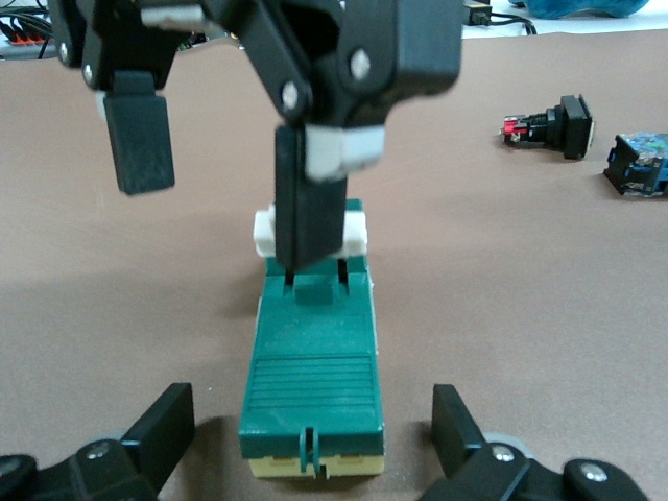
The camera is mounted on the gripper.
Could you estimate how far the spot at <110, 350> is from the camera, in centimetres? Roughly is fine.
about 18 cm

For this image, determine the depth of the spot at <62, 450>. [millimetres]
about 142 mm

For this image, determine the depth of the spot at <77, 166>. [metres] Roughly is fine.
about 0.32 m

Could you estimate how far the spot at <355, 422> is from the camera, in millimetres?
about 114 mm

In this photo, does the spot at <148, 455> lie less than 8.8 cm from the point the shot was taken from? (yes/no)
no

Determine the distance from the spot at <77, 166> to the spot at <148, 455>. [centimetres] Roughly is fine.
about 28 cm

